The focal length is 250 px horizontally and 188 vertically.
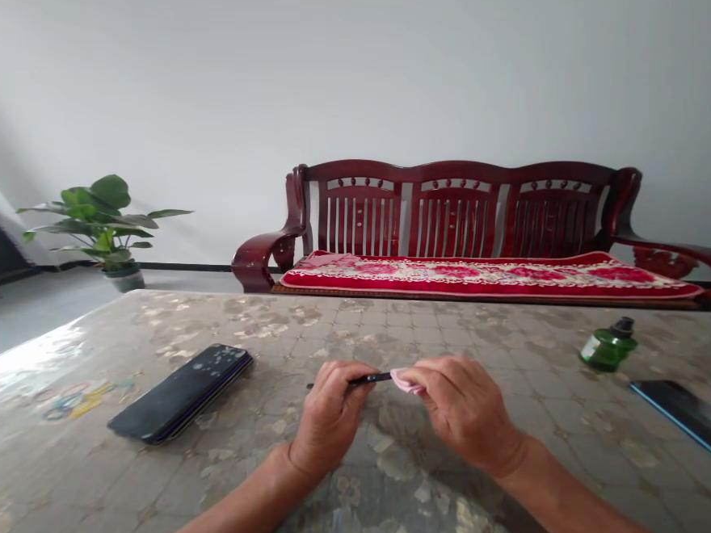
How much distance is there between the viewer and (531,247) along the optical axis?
1313 mm

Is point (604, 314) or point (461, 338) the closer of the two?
point (461, 338)

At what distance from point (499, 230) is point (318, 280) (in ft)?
3.38

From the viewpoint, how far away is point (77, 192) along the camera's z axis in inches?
56.35

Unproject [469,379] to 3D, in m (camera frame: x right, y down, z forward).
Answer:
(0.109, 0.143, 0.245)

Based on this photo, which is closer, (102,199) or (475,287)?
(475,287)

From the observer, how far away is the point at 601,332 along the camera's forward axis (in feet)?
1.35

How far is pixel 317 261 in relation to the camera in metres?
1.25

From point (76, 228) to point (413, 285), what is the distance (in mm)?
1842

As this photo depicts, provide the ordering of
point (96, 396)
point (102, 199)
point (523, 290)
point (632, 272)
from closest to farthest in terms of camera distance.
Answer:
point (96, 396) → point (523, 290) → point (632, 272) → point (102, 199)

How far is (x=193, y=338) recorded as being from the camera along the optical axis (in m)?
0.54

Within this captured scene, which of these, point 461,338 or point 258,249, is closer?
point 461,338

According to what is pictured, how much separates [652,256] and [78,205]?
107.70 inches

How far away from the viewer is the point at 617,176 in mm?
1142

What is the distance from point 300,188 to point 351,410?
4.200 ft

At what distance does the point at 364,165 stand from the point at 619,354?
1323 millimetres

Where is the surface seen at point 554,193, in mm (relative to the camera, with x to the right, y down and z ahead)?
(1019, -502, 1219)

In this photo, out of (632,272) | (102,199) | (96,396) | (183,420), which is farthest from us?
(102,199)

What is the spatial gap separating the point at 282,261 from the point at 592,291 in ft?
4.25

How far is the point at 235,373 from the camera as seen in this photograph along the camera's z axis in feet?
1.40

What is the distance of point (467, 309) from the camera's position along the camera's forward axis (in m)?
0.60

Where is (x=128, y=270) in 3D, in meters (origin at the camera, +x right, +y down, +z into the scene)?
(-1.426, 0.024, 1.696)

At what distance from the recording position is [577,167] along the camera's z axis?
1171 millimetres
